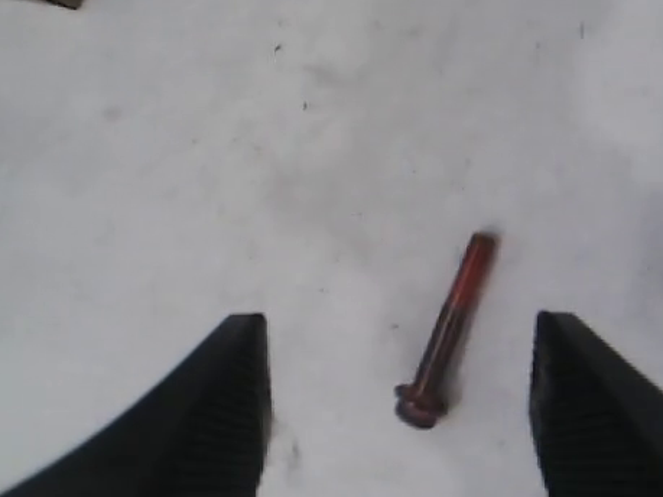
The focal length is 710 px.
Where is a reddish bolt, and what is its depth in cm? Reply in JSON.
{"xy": [447, 333], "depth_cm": 24.0}
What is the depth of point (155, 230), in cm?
32.2
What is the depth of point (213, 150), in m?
0.312
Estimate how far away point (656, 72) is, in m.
0.234
